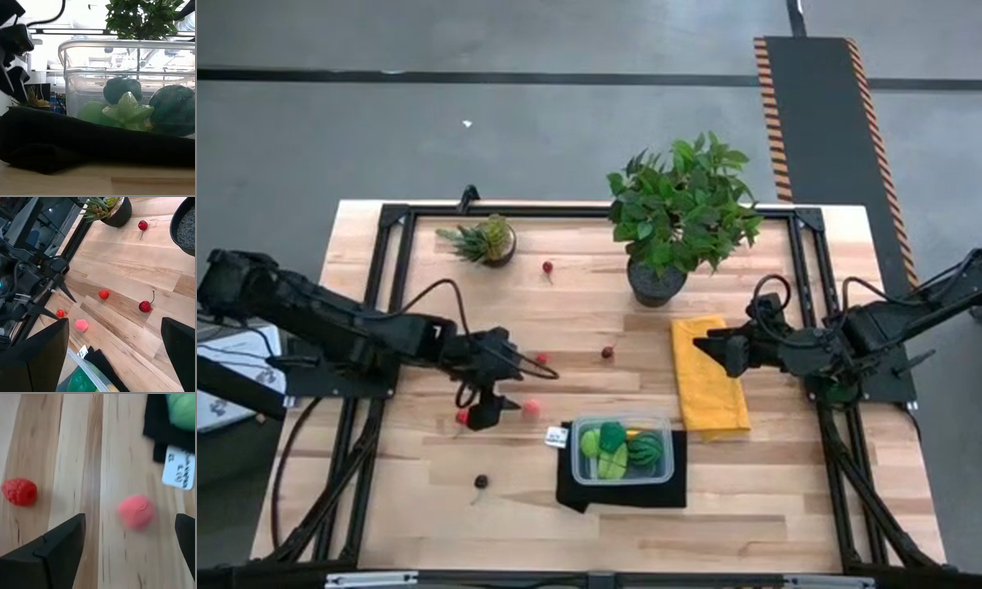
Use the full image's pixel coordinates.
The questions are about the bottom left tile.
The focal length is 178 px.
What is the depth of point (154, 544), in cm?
17.0
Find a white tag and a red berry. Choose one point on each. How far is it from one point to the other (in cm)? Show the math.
White tag: pixel (180, 467), depth ≈ 19.5 cm
Red berry: pixel (19, 491), depth ≈ 13.9 cm
Gap across the image ≈ 14.9 cm
Depth gap = 19.5 − 13.9 = 5.6 cm
Total distance = √(gap across the image² + depth gap²) = √(14.9² + 5.6²) = 15.9 cm
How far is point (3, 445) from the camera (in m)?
0.170
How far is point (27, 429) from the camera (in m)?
0.180
